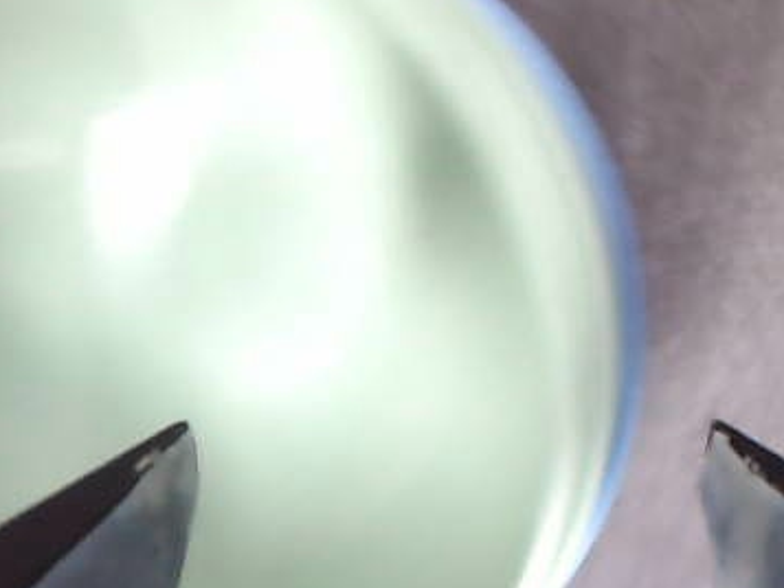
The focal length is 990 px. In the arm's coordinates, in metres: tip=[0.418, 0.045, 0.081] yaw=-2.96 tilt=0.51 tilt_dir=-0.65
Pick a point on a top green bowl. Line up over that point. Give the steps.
Top green bowl: at (174, 286)
Where the gripper would land: (519, 413)
Offset right in the image: about -0.076 m
Offset up in the image: about 0.019 m
Image right, in the arm's axes = (cos(yaw), sin(yaw)) = (cos(-2.96), sin(-2.96)) = (-0.984, -0.181)
Image up, in the arm's axes = (-sin(yaw), cos(yaw)) = (0.181, -0.984)
Move = offset right * image right + offset up * image up = -0.076 * (-0.984, -0.181) + 0.019 * (0.181, -0.984) = (0.078, -0.005) m
Goal = tip + move = (0.418, 0.045) + (0.078, -0.005) = (0.496, 0.040) m
Length of the move = sqrt(0.078^2 + (-0.005)^2) = 0.078 m
Lined up before the move (within 0.02 m)? 0.078 >= 0.02, so no
